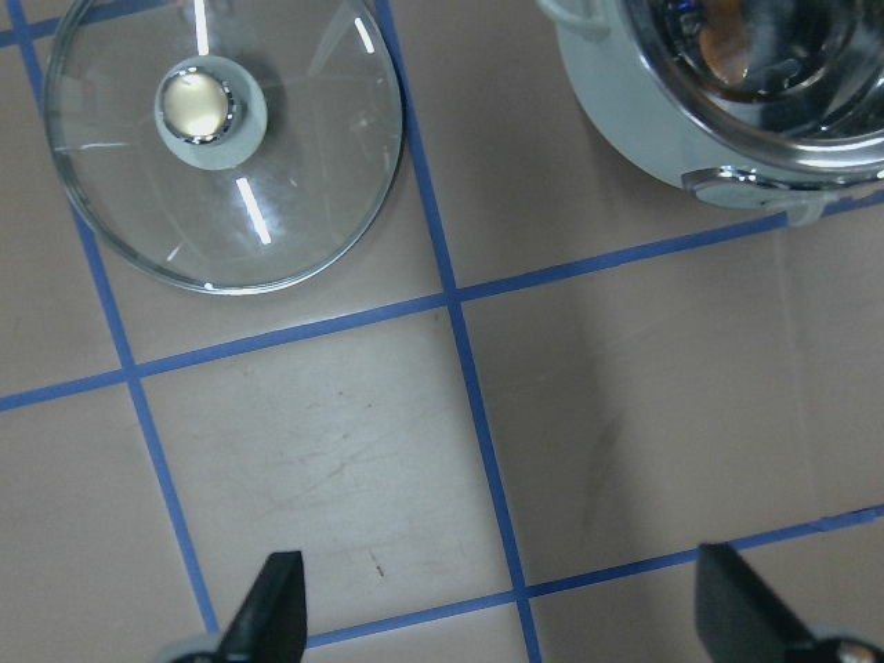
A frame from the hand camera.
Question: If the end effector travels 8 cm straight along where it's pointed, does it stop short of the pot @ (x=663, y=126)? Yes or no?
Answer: yes

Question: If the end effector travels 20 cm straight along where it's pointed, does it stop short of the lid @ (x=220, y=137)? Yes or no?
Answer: yes

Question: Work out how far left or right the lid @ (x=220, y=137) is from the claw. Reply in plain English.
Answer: In the left-right direction, the lid @ (x=220, y=137) is displaced from the claw by 14.8 cm left.

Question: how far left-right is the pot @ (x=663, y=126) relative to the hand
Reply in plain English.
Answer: Seen from the wrist camera, the pot @ (x=663, y=126) is offset from the fingertips by 10.3 cm right.

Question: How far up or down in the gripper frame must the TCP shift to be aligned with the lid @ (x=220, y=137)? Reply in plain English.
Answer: For the arm to point straight at the lid @ (x=220, y=137), its up/down shift in the tool frame is 15.1 cm up.

